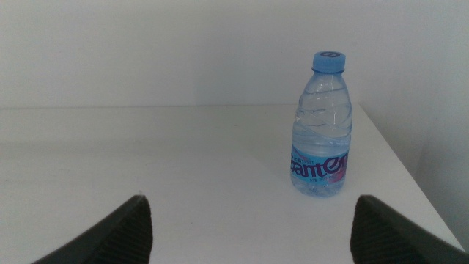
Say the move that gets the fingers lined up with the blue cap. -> right by 0.090 m / up by 0.027 m
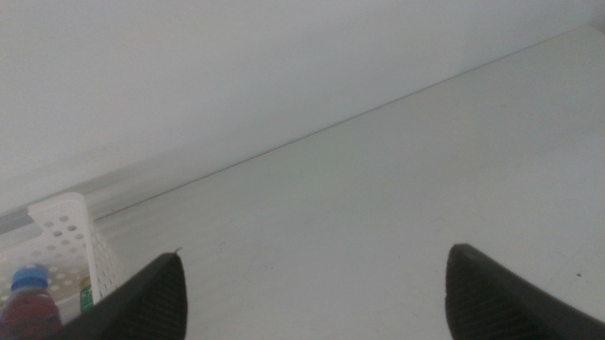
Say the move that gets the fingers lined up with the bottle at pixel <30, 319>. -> left by 0.276 m / down by 0.225 m
